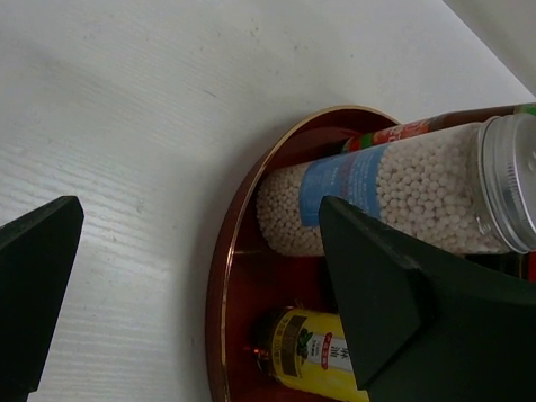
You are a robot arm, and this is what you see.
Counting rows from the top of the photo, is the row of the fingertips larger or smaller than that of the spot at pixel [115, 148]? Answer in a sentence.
The row number is larger for the fingertips.
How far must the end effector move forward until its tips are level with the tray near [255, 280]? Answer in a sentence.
The tray is 30 mm ahead.
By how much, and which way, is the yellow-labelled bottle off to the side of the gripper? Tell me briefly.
Around 52 mm to the right.
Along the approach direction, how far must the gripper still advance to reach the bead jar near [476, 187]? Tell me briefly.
About 18 mm, forward only.
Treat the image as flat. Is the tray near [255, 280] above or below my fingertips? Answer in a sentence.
In the image, the tray near [255, 280] is below the fingertips.
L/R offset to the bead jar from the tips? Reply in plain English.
110 mm to the right to line up with the bead jar.
